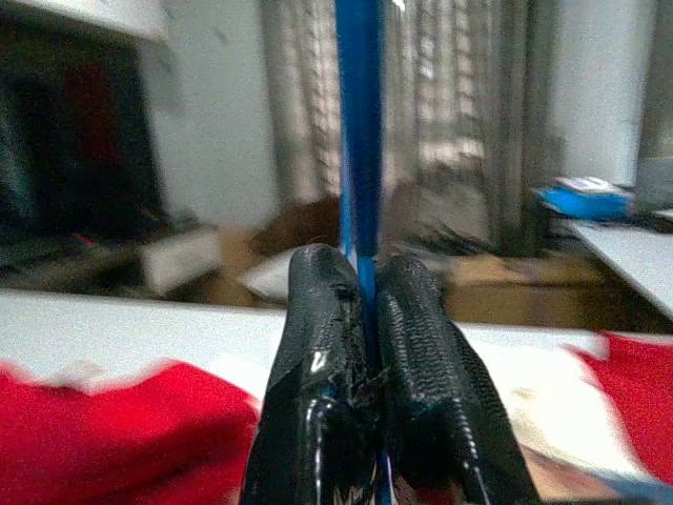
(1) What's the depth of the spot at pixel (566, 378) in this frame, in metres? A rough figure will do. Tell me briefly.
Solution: About 0.44m from the camera.
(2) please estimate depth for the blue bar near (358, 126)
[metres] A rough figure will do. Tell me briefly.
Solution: Roughly 0.07m.
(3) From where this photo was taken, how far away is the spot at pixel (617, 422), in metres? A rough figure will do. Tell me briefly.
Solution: Depth: 0.38m.
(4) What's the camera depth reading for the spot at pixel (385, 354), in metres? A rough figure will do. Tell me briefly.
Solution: That's 0.07m.
